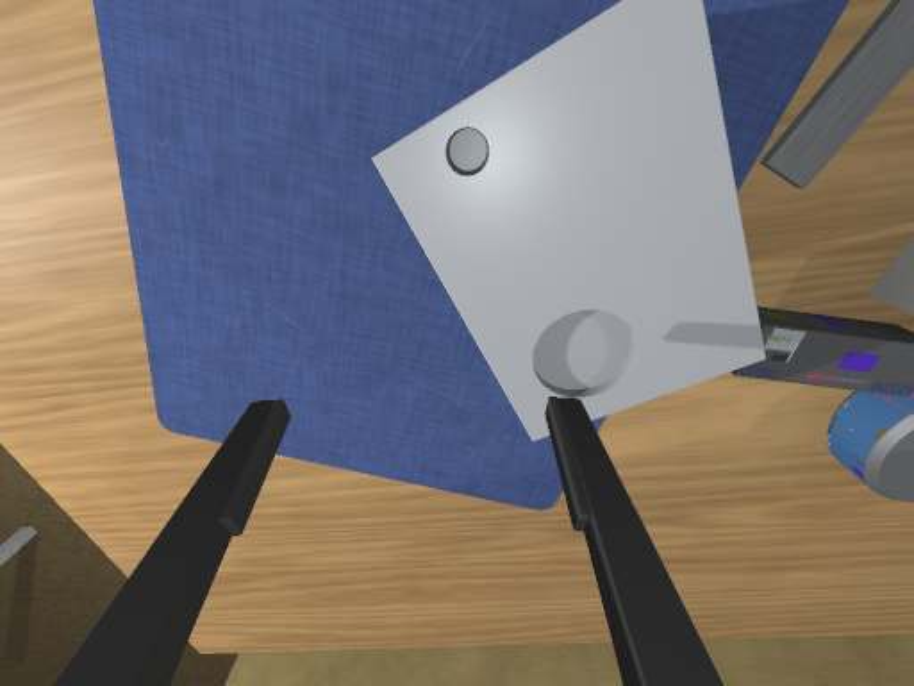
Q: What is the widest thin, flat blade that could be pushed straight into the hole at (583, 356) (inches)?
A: 1.5
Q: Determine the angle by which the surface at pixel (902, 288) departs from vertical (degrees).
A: 0
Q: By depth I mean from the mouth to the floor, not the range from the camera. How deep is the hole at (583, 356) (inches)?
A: 0.2
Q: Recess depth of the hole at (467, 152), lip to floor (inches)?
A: 0.9
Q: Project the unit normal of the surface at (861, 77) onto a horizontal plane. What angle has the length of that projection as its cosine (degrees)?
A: 90
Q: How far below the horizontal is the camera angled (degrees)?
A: 61
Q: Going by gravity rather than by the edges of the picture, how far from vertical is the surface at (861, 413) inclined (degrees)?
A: 0
